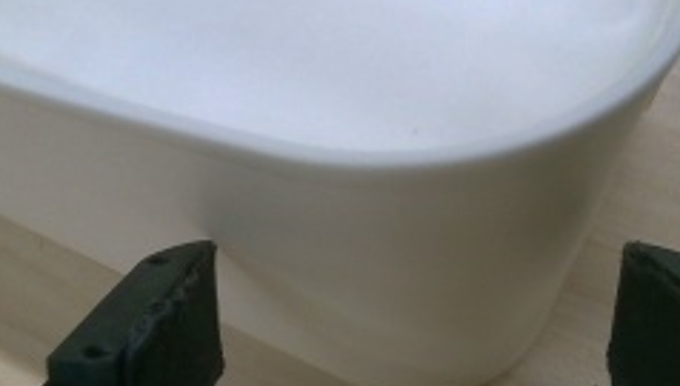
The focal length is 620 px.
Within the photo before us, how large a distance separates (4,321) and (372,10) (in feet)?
0.52

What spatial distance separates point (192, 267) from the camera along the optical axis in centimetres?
8.7

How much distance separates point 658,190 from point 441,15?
97mm

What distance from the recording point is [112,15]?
9.66 inches

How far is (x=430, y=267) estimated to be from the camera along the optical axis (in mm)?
81

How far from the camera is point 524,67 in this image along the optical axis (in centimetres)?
20.4

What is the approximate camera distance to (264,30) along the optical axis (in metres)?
0.23

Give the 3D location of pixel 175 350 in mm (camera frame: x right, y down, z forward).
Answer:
(-20, 19, 76)

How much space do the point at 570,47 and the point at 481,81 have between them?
0.03 m

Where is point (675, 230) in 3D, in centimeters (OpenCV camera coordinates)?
(9.0, 1.0, 16.3)

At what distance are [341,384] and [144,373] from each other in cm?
8.8

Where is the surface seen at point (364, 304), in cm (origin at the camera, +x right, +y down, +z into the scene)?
(0.4, 1.6, 8.9)

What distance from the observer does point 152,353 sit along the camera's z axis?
70 mm

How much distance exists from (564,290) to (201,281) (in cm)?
10.4

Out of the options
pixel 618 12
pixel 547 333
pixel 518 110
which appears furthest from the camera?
pixel 618 12

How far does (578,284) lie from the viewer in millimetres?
156

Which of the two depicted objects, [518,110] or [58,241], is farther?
[518,110]

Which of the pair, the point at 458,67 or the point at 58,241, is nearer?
the point at 58,241

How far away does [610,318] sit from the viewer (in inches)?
5.90

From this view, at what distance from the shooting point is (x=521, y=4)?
0.732ft

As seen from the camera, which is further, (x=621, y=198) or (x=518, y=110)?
(x=518, y=110)

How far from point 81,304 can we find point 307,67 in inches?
4.12

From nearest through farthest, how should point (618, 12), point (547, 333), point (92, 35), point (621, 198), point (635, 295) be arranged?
point (635, 295) → point (547, 333) → point (621, 198) → point (618, 12) → point (92, 35)
